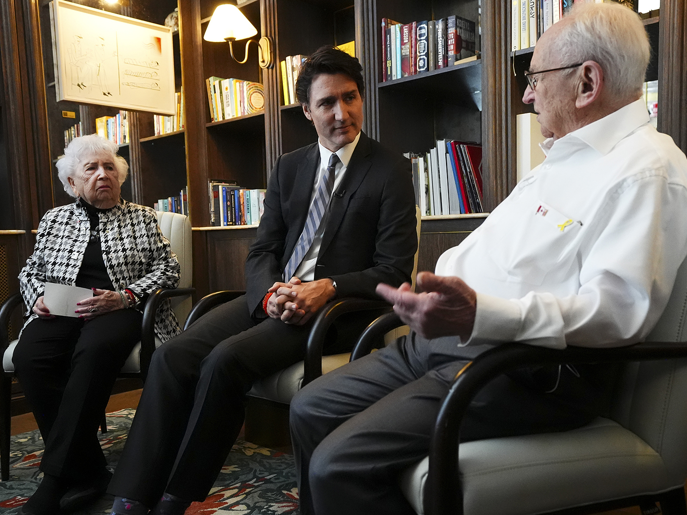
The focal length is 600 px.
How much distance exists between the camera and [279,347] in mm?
1603

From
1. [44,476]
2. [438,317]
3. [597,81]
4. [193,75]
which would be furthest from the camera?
[193,75]

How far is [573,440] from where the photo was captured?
0.98 m

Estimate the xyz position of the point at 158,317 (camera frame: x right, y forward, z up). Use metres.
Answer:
(-0.67, 2.19, -0.22)

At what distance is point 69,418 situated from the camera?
1845mm

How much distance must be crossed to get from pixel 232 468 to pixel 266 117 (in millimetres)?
1760

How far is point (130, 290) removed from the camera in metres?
2.15

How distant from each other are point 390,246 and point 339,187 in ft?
0.80

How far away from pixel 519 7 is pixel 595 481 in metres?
1.76

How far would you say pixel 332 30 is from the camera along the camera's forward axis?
326 centimetres

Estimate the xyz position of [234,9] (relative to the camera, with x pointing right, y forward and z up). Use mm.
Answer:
(-566, 3103, 1282)

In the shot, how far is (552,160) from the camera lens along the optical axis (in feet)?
3.89

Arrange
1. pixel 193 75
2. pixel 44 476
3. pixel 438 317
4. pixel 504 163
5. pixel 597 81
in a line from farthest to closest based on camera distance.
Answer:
1. pixel 193 75
2. pixel 504 163
3. pixel 44 476
4. pixel 597 81
5. pixel 438 317

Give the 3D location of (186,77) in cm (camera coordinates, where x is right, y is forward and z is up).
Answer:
(-89, 343, 103)

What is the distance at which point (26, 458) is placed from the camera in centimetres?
233

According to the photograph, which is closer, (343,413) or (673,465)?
(673,465)

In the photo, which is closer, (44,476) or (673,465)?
(673,465)

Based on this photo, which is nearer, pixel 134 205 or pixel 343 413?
pixel 343 413

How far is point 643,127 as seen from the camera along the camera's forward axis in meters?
1.10

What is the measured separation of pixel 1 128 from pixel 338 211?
219cm

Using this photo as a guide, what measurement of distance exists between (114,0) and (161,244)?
1778 millimetres

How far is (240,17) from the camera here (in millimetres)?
3120

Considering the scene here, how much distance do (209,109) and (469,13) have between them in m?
1.59
